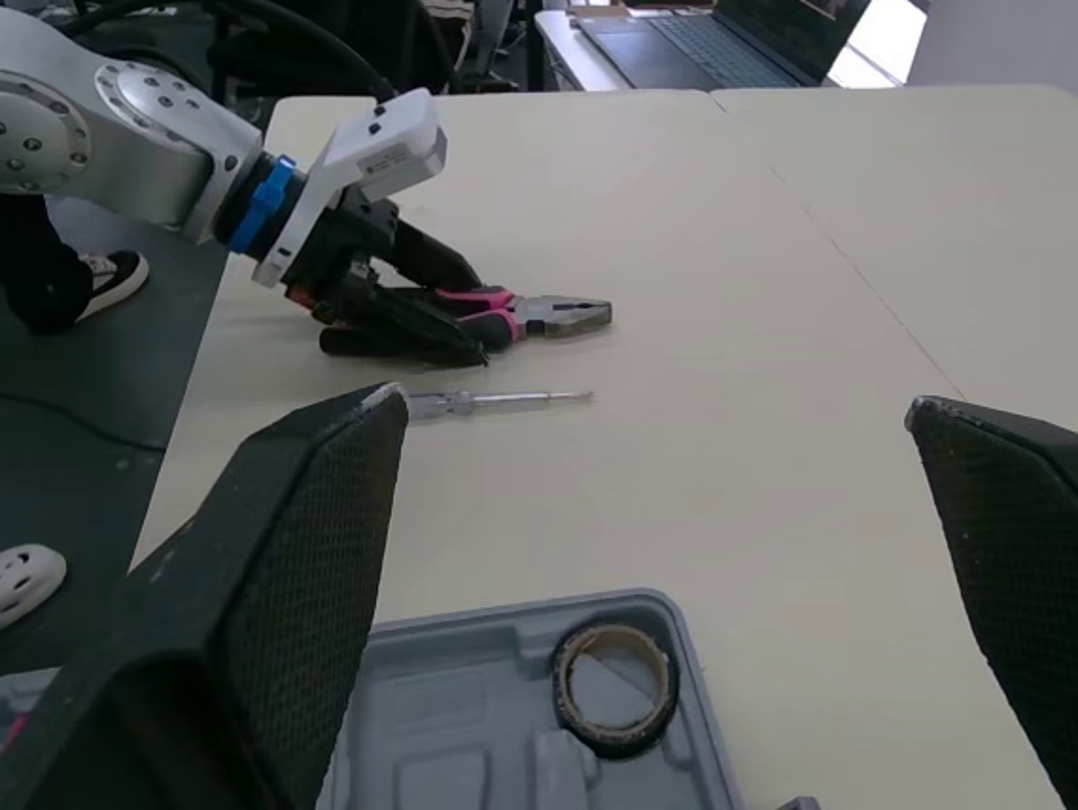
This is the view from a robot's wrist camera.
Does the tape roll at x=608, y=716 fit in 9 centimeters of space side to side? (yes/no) yes
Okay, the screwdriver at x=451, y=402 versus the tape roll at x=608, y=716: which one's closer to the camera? tape roll
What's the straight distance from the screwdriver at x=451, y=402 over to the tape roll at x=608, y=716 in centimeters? 16.7
